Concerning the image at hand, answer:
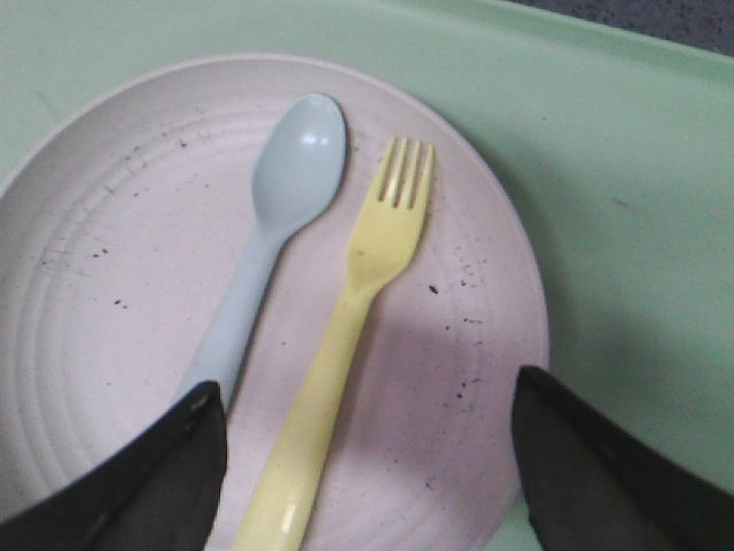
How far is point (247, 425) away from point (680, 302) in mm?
161

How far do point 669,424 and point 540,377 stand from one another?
0.118 m

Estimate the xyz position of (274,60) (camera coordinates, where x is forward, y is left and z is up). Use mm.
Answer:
(210, 33, 75)

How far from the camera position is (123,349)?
213 millimetres

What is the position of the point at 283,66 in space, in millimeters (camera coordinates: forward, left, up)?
(212, 30, 73)

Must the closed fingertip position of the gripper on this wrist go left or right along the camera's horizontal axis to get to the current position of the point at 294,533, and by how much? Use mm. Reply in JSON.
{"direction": "left", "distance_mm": 25}

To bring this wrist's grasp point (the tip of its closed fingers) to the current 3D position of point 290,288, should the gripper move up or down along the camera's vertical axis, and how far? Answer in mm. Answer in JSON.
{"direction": "up", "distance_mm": 22}

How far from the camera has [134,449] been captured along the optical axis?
86 millimetres

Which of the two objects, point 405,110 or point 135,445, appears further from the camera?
point 405,110

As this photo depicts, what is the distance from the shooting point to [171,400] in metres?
0.207

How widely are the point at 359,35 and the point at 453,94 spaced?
0.046 m

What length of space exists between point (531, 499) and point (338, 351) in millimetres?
99

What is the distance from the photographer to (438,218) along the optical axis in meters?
0.209

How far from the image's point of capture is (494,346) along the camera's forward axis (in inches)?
7.71

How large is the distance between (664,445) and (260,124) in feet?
0.615

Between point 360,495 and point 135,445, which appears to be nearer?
point 135,445

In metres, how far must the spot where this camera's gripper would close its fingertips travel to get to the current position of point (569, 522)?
0.041

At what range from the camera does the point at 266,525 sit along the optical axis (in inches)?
7.21

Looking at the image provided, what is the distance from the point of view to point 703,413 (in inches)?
7.75

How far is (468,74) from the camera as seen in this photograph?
225mm

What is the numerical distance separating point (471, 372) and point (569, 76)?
12.2 cm

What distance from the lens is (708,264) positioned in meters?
0.206

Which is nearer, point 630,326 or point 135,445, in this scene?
point 135,445

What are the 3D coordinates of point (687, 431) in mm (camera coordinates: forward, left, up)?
(196, -111, -58)

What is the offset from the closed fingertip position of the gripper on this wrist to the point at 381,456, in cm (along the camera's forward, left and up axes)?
(8.1, -0.3, -3.6)
